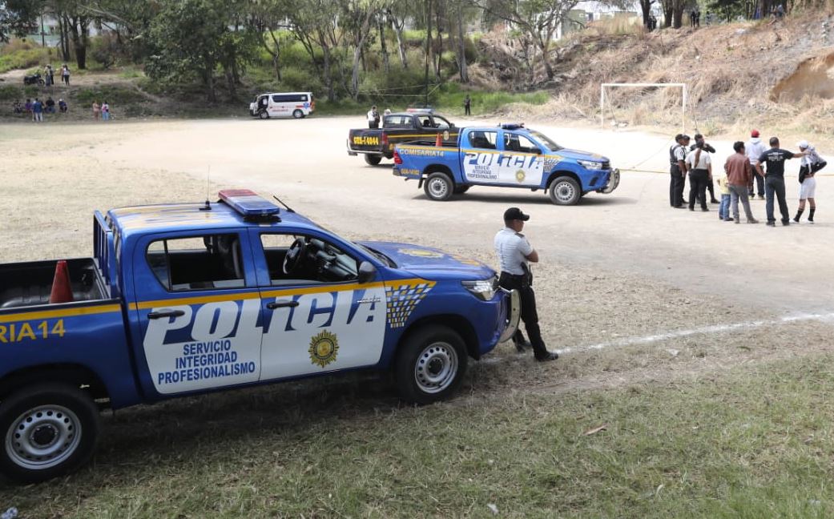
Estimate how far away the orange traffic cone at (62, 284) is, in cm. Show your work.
Endpoints: (59, 260), (63, 303)
True size ≈ 32.9 cm
Size in pixels = √((63 - 59)² + (303 - 260)²) = 43 px
Focal length ≈ 790 px
Distance from the camera = focal length × true size / size in pixels = 790 × 32.9 / 43 = 604.4 cm
